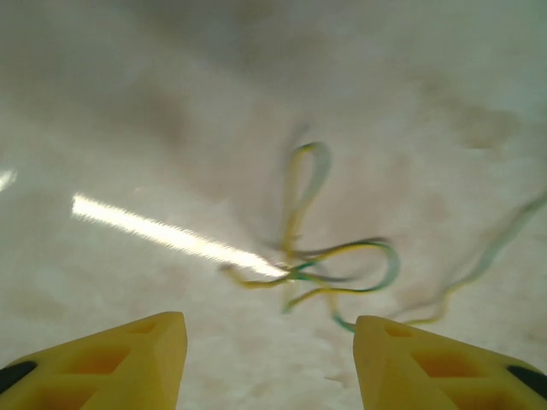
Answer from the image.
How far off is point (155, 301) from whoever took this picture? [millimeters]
about 175 millimeters

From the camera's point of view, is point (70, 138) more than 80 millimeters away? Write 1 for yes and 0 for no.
1

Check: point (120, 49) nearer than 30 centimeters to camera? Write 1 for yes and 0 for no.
1

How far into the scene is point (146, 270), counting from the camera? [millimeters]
about 166 millimeters

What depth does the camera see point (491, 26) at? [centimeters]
about 16.5 centimeters

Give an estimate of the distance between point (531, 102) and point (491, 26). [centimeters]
about 5.6 centimeters

